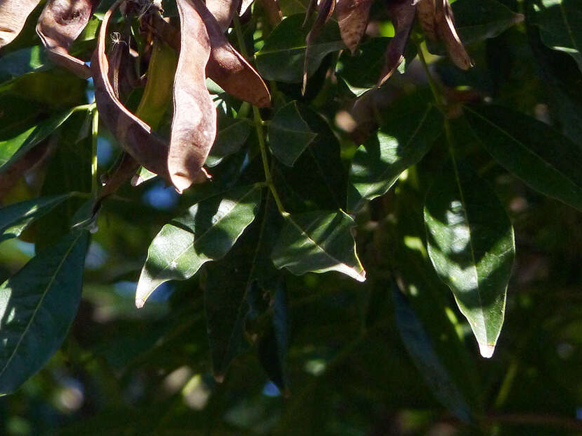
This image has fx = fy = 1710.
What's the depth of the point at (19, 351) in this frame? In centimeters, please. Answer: approx. 64.4 cm
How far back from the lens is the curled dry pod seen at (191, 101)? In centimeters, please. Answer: approx. 58.8 cm
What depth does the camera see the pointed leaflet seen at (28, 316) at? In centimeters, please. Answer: approx. 65.6 cm
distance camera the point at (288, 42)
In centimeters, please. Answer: approx. 67.3 cm
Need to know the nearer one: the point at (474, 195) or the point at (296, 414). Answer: the point at (474, 195)
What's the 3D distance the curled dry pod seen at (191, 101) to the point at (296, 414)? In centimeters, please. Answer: approx. 43.8 cm
